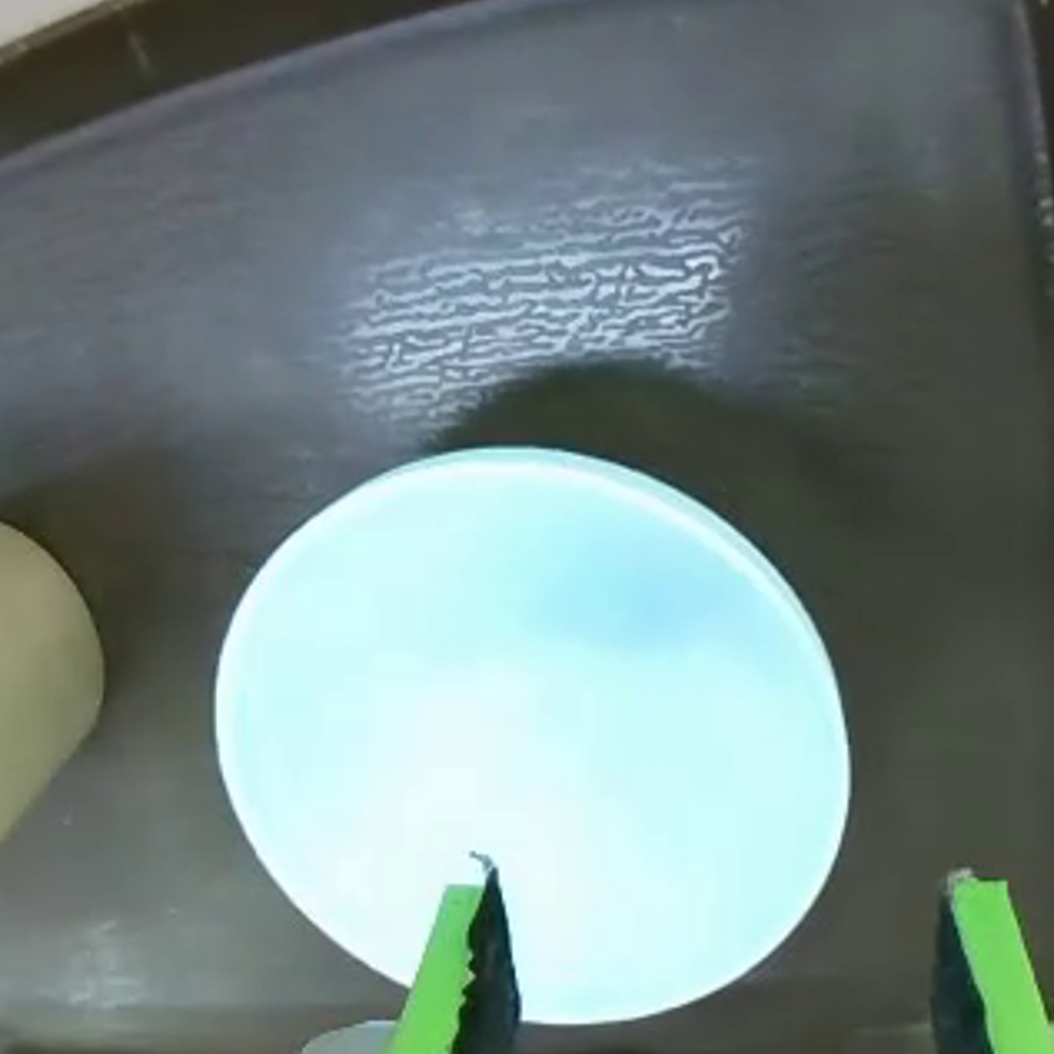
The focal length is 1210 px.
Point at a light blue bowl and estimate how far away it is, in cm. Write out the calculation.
Position in the image: (530, 733)
Endpoints: (224, 640), (843, 822)
Apparent size = √((843 − 224)² + (822 − 640)²) = 645 px
Actual size ≈ 11.2 cm
Depth = focal length × actual size ÷ apparent size = 1210 × 11.2 ÷ 645 = 21.0 cm
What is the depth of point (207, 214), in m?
0.227
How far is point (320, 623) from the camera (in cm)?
20.0
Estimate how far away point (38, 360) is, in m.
0.242
